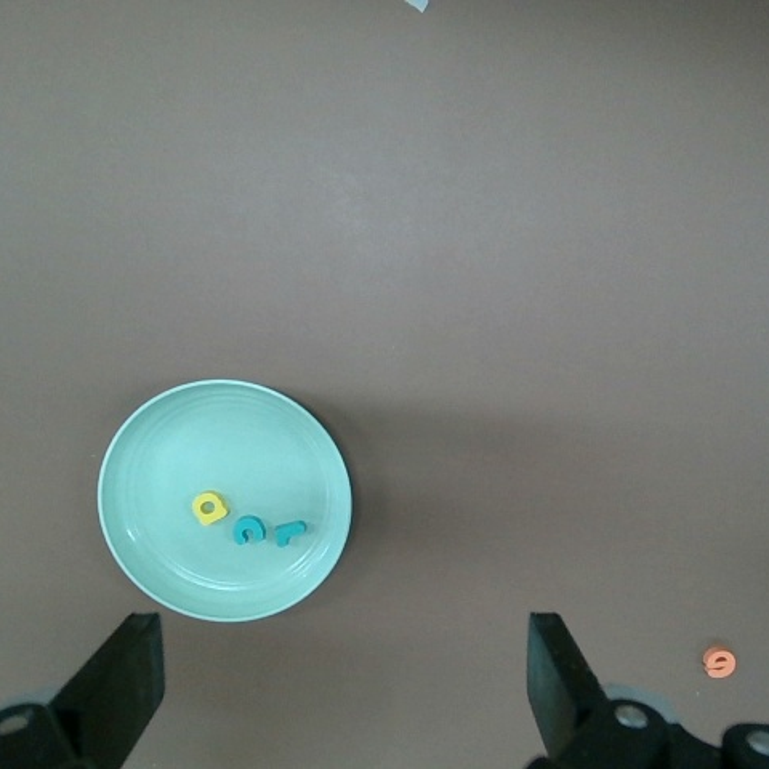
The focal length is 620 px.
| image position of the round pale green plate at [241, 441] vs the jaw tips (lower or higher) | higher |
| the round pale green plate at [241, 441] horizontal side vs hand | left |
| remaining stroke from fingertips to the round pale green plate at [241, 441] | 33.6 centimetres |
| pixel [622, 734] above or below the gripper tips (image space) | below |
